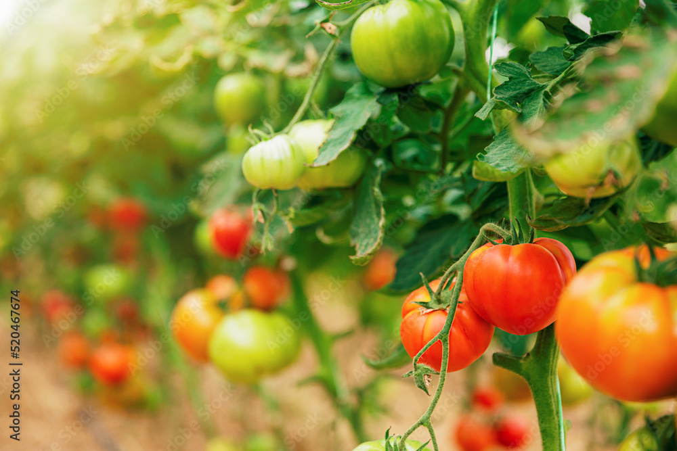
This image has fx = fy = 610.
Question: Would a 4.8 cm slot accommodate the red ripe tomato at [518, 282] widthwise? True or false?
Answer: False

Question: I'm trying to figure out if the green leaf at [367, 215] or the red ripe tomato at [518, 282] is closer to the camera. Which? Reply in plain English.
Answer: The nearer one is the red ripe tomato.

